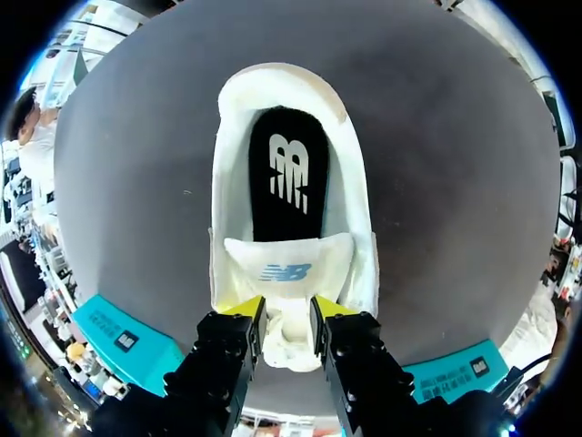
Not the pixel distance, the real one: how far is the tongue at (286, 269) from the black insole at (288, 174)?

7.2 cm.

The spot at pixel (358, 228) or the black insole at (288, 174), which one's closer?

The spot at pixel (358, 228).

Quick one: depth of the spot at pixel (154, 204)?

20.9 cm.

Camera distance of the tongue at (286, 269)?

9.9 cm.

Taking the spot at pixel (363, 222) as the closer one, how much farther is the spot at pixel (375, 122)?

5.5 cm.

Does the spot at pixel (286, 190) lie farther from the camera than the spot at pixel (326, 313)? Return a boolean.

True

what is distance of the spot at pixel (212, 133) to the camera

17.5 cm.

